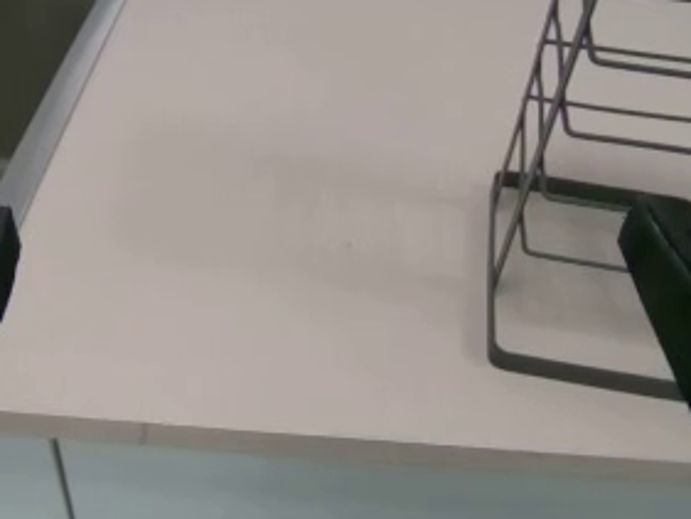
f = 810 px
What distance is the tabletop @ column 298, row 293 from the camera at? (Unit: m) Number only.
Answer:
0.386
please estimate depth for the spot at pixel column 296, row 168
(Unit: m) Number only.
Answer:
0.464
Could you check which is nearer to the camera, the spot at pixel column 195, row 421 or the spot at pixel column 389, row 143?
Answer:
spot at pixel column 195, row 421
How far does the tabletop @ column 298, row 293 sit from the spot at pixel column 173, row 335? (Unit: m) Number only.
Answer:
0.064
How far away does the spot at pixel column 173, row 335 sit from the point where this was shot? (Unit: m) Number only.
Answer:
0.358
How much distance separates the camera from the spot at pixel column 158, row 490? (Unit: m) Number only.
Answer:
0.374
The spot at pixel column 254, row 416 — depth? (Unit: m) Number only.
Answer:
0.329
